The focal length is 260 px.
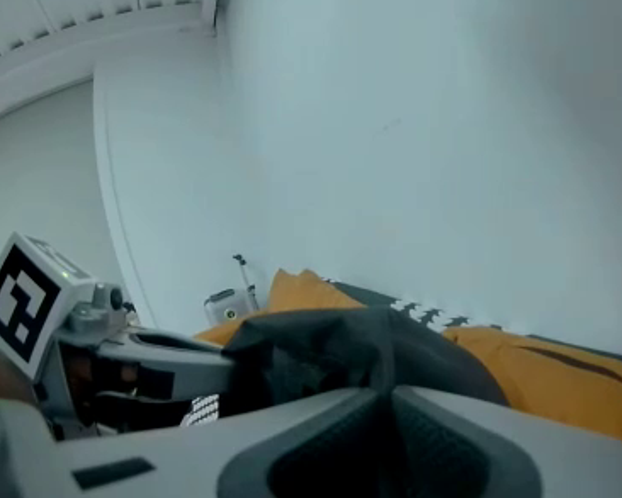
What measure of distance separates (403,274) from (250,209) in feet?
5.247

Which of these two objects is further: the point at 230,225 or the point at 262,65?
the point at 230,225

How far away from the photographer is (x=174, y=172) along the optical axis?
1830 millimetres

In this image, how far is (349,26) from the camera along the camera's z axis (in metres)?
0.476

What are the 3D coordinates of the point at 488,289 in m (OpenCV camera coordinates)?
(0.269, 0.063, 0.326)

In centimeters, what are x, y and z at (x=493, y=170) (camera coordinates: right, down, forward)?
(23.5, -11.0, 27.5)

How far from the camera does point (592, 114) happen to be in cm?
14.2

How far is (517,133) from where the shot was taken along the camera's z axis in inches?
9.03

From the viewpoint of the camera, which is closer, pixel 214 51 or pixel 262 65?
pixel 262 65

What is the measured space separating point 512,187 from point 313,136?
62.2 cm

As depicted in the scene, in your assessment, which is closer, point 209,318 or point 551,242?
point 551,242

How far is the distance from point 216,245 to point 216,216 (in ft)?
0.681

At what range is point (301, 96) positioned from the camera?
0.775 metres

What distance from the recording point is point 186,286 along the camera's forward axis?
6.013 feet

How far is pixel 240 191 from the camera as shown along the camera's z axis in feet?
6.433

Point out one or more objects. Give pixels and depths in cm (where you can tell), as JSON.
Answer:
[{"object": "pale wall", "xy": [561, 84], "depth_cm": 16.1}, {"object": "dark backpack", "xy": [333, 349]}]

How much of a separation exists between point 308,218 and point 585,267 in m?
0.841

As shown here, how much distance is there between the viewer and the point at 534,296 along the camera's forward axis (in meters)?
0.254
